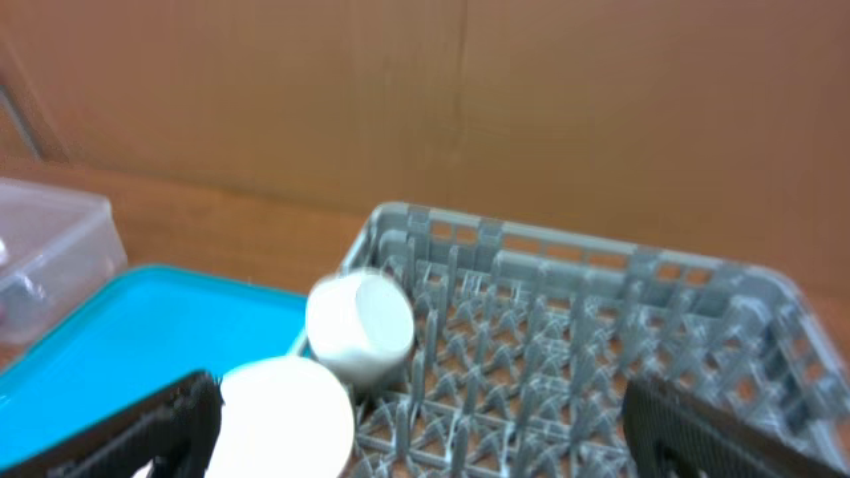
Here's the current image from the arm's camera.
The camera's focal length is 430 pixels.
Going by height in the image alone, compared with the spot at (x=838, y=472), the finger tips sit higher.
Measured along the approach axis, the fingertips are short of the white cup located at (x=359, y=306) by 27 centimetres.
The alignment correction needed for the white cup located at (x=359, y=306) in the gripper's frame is 6 centimetres to the left and 15 centimetres down.
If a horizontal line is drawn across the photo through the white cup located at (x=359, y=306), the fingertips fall below it.
